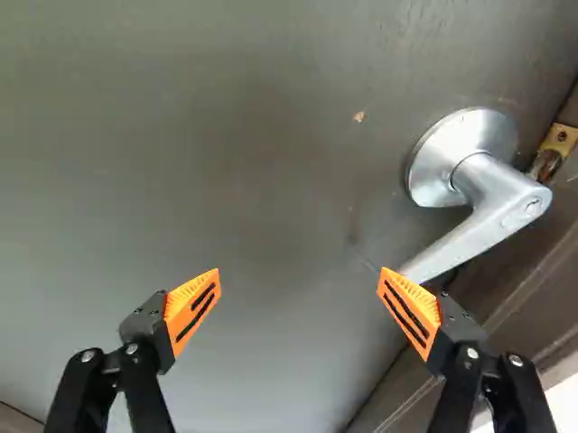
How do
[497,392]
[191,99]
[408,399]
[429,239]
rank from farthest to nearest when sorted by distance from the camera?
[408,399], [429,239], [191,99], [497,392]

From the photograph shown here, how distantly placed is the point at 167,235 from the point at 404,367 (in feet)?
1.20

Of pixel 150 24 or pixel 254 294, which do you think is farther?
pixel 254 294

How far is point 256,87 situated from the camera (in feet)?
0.42

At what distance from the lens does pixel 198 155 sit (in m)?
0.15

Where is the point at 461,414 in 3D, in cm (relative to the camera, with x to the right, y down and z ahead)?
(6.3, 7.2, 7.9)

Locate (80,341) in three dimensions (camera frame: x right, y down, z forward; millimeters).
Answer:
(-260, 139, 252)

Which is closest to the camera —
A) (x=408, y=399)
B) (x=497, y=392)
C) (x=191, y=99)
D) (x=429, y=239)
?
(x=497, y=392)

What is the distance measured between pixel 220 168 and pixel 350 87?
0.10 meters

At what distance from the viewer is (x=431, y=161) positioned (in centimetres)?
15.4

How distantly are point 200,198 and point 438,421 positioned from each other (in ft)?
0.59

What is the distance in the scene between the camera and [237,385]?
329 millimetres

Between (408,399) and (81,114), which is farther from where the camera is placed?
(408,399)

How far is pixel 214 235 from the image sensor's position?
0.603 ft

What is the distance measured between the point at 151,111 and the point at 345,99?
0.393 feet

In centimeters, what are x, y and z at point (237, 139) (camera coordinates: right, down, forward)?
(-4.0, -5.7, 14.2)

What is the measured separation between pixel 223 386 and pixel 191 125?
1.196 ft

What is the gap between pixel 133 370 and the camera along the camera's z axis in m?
0.09

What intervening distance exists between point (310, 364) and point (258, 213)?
10.14 inches

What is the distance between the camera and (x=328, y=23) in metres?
0.11

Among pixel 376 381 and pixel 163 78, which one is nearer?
pixel 163 78

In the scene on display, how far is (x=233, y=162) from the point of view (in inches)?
5.93

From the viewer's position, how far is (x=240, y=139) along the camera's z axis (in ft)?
0.47
